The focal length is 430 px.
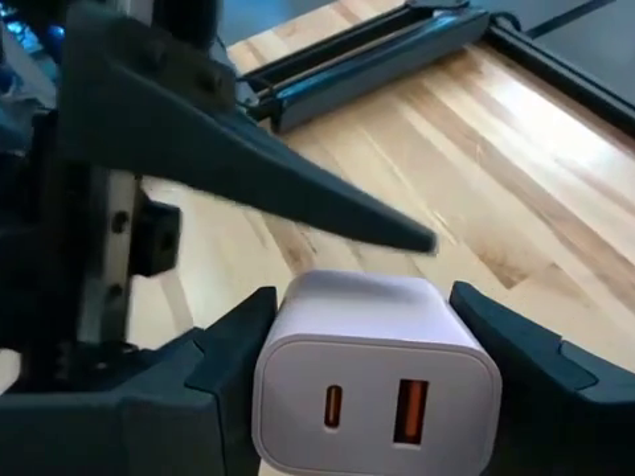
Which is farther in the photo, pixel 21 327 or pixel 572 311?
pixel 572 311

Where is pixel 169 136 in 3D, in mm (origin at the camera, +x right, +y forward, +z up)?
(-30, 89, 21)

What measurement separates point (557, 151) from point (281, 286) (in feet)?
0.934

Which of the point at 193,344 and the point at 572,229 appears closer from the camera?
the point at 193,344

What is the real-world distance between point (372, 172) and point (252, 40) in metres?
0.328

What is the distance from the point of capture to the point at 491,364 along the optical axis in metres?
0.070

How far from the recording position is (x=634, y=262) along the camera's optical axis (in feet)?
1.034

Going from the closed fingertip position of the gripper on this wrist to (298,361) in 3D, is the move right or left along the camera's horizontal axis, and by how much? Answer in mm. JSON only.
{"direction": "left", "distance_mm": 19}

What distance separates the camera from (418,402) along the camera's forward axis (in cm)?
7.1

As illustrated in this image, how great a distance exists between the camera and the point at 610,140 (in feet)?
1.263

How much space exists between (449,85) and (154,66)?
442 millimetres

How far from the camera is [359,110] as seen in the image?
0.483 m

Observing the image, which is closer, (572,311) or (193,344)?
(193,344)

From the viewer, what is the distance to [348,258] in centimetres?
37.3

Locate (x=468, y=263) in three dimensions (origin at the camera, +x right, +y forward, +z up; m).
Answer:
(0.124, 0.346, -0.021)

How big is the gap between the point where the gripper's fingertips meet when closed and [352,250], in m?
0.268

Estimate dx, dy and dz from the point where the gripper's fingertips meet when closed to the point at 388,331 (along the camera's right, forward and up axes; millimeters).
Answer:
(-4, -35, 2)

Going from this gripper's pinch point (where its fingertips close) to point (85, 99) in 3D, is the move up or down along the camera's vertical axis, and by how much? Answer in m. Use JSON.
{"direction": "up", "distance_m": 0.045}

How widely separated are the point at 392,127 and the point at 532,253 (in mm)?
198

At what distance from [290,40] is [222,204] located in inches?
11.56

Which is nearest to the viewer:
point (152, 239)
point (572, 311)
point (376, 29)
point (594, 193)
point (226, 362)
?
point (226, 362)

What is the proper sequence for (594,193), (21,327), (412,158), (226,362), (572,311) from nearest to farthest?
(226,362) < (21,327) < (572,311) < (594,193) < (412,158)

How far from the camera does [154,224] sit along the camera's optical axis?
0.449 ft

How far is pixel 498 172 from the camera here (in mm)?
392

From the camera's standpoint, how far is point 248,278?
0.383m

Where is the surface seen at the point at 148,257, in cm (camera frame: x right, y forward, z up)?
(-5.3, 13.8, -0.6)

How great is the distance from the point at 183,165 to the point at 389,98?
432 millimetres
